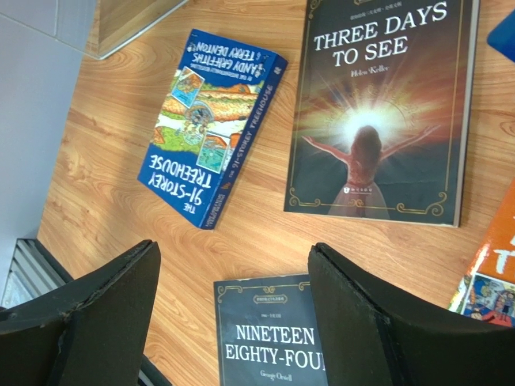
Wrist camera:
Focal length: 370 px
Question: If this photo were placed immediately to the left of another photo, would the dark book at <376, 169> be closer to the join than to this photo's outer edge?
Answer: yes

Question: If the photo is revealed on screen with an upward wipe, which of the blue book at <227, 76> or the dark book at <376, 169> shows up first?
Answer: the dark book

